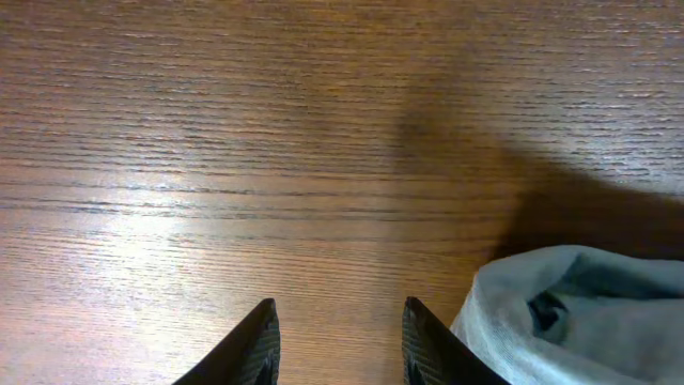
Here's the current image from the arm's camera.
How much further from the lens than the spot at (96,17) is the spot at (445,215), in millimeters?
Roughly 31 millimeters.
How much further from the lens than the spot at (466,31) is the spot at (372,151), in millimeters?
Roughly 20 millimeters.
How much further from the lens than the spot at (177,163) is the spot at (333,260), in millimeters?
Roughly 21 millimeters.
